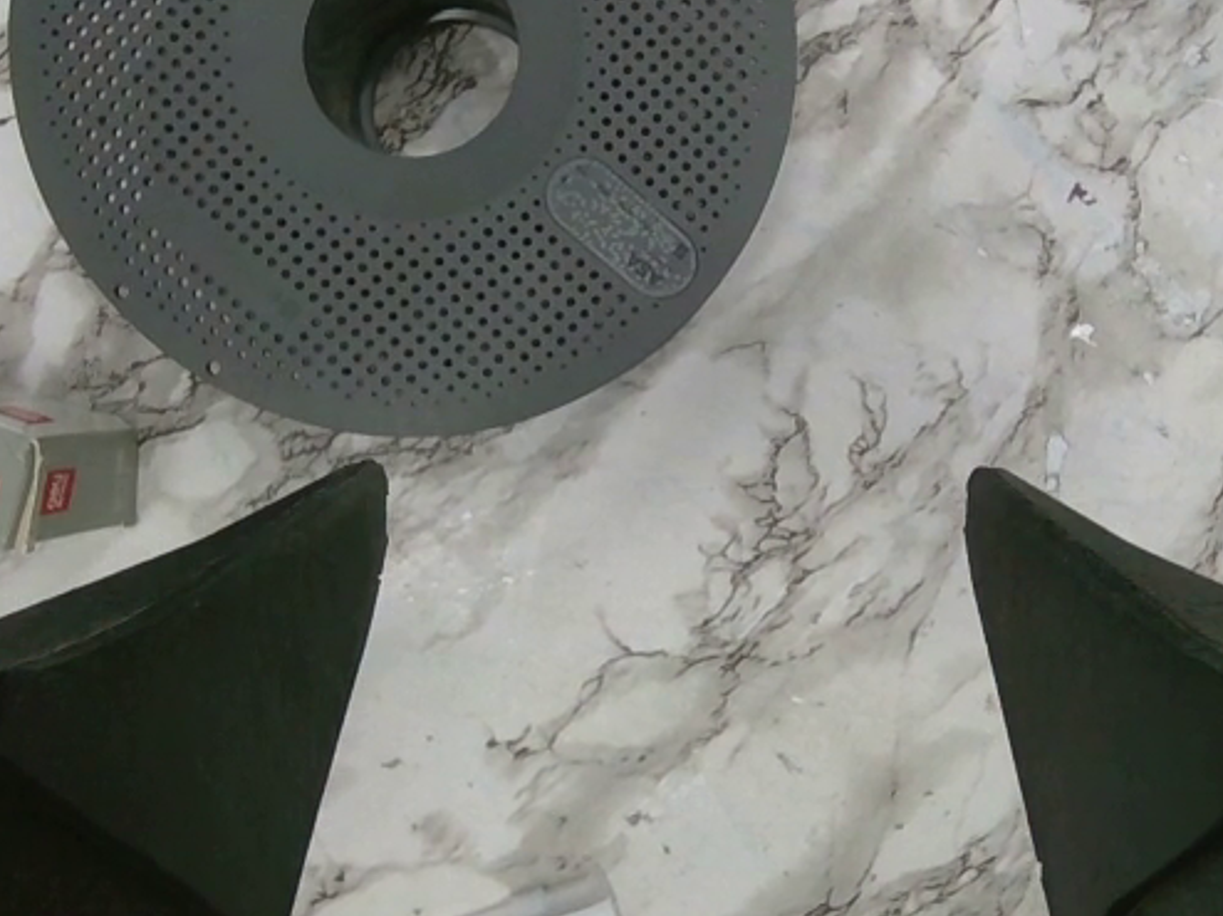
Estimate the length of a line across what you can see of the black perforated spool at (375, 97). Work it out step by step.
Actual span ~ 19.7 cm
Edge pixels: (16, 97), (790, 97)
Span in the image = 790 - 16 = 774 px
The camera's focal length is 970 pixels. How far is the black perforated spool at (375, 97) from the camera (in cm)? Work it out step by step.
Distance = focal length * actual span / span in the image = 970 * 19.7 / 774 = 24.7 cm
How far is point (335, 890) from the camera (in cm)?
31.6
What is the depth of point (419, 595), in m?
0.316
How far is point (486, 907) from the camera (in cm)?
31.8
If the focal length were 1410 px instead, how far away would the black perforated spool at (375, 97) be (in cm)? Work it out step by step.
Distance = focal length * actual span / span in the image = 1410 * 19.7 / 774 = 35.9 cm
